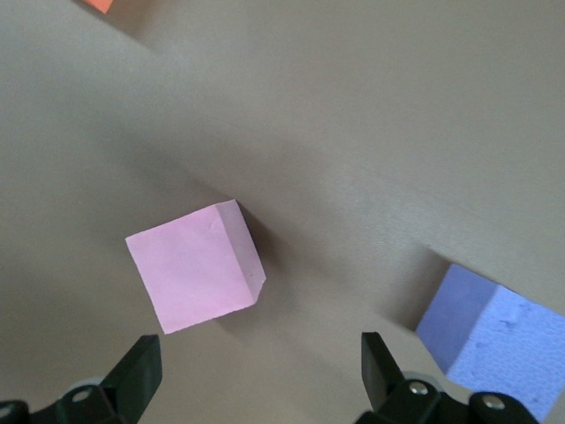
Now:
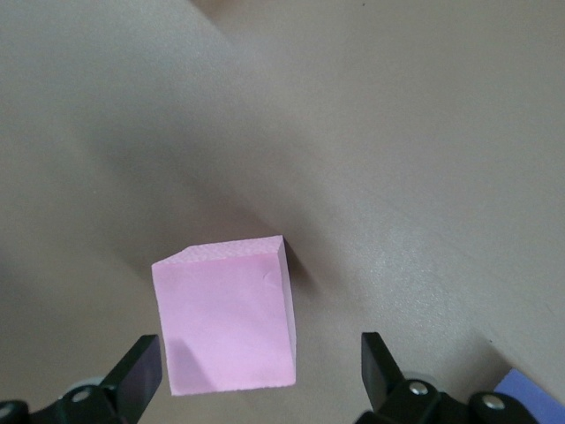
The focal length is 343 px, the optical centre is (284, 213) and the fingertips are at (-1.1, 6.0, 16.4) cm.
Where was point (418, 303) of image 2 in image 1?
[360, 228]
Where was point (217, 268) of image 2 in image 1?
[174, 229]
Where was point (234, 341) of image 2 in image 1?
[200, 281]
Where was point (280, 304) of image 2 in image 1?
[227, 244]
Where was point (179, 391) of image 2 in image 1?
[169, 330]
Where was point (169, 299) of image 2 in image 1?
[144, 261]
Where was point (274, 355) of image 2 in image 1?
[234, 285]
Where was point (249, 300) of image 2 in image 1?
[204, 246]
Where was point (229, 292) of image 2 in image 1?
[188, 244]
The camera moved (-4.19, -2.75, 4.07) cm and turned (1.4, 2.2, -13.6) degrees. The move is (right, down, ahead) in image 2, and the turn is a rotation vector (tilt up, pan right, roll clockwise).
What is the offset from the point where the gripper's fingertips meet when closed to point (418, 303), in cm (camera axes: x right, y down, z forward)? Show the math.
In image 1: (360, 228)
Lens distortion: small
Corrected for the turn = (360, 228) rotated by (-1.4, -2.2, 13.6) degrees = (340, 252)
Shift in x = 340 − 418 = -78 px
Pixels from centre = 340 − 284 = 56 px
Depth = (focal length × move right − pixels from centre × move ahead) ÷ shift = (343 × (-4.19) − 56 × 4.07) ÷ (-78) = (-1437.17 − 227.92) ÷ (-78) = -1665.09 ÷ (-78) = 21.3 cm
Right of the camera = (x − centre x) × depth ÷ focal length = (418 − 284) × 21.3 ÷ 343 = 8.3 cm
Down from the camera = (y − centre y) × depth ÷ focal length = (303 − 213) × 21.3 ÷ 343 = 5.6 cm
From the fingertips = (right, down, depth) − fingertips = (8.3, 5.6, 21.3) − (-1.1, 6.0, 16.4) = (9.4, -0.4, 4.9) cm
Between the fingers? no
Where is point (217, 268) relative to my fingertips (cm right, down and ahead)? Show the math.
In image 1: (174, 229)
Lens distortion: small
Corrected for the turn = (174, 229) rotated by (-1.4, -2.2, 13.6) degrees = (158, 209)
Shift in x = 158 − 217 = -59 px
Pixels from centre = 158 − 284 = -126 px
Depth = (focal length × move right − pixels from centre × move ahead) ÷ shift = (343 × (-4.19) − (-126) × 4.07) ÷ (-59) = (-1437.17 − (-512.82)) ÷ (-59) = -924.35 ÷ (-59) = 15.7 cm
Right of the camera = (x − centre x) × depth ÷ focal length = (217 − 284) × 15.7 ÷ 343 = -3.1 cm
Down from the camera = (y − centre y) × depth ÷ focal length = (268 − 213) × 15.7 ÷ 343 = 2.5 cm
From the fingertips = (right, down, depth) − fingertips = (-3.1, 2.5, 15.7) − (-1.1, 6.0, 16.4) = (-2.0, -3.5, -0.7) cm
Between the fingers? no
